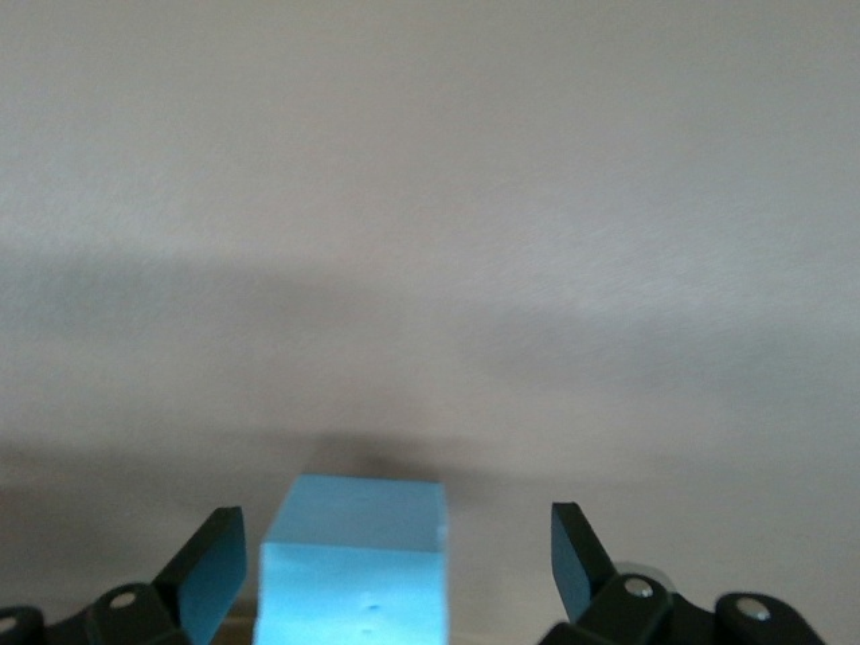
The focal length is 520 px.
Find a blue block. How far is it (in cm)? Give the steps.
Pixel: (354, 561)
Edge pixels: (261, 559), (445, 559)
Size in the image = 445 - 261 = 184 px
True size ≈ 5.5 cm
Depth = focal length * true size / size in the image = 520 * 5.5 / 184 = 15.5 cm
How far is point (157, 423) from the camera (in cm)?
21.3
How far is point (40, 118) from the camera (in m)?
0.203
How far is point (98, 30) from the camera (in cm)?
20.2
